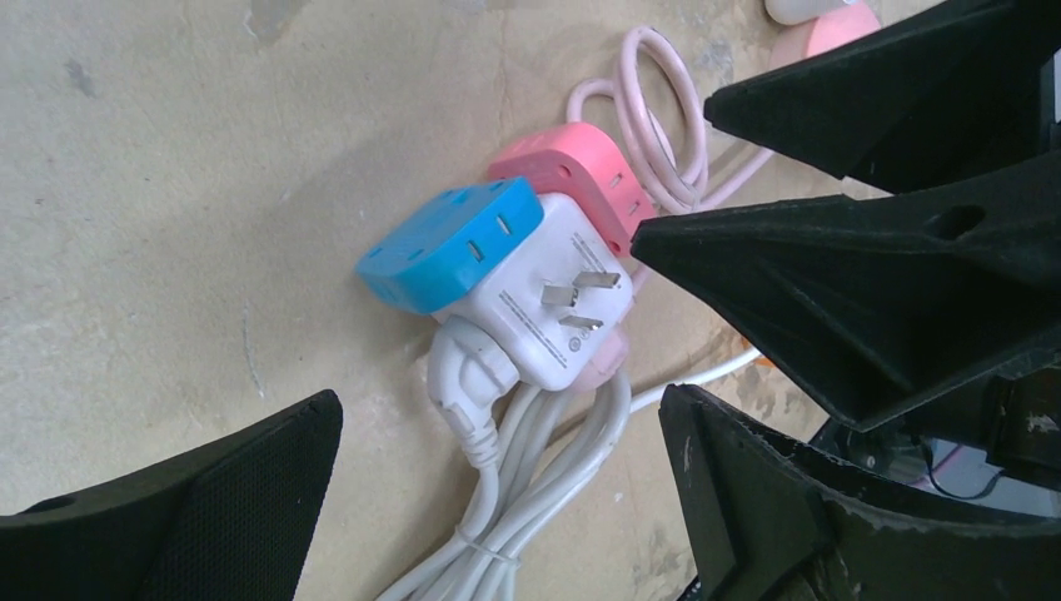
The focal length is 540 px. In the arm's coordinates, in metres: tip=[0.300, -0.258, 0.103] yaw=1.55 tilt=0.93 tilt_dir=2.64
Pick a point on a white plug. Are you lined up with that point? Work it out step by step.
White plug: at (551, 301)
Going straight down, the gripper lands at: (445, 368)
Gap right in the image ≈ 0.032 m
Gap up in the image ≈ 0.023 m
Image right, in the arm's axes = (cos(yaw), sin(yaw)) = (cos(1.55), sin(1.55)) = (0.021, 1.000)
Image up, in the arm's axes = (-sin(yaw), cos(yaw)) = (-1.000, 0.021)
Move = gap right × image right + gap up × image up = 0.032 × (0.021, 1.000) + 0.023 × (-1.000, 0.021) = (-0.022, 0.032) m
New position = tip + move = (0.300, -0.258) + (-0.022, 0.032) = (0.278, -0.226) m
Distance to move = √((-0.022)² + 0.032²) = 0.039 m
Lined up (within 0.02 m)? 0.039 ≥ 0.02, so no
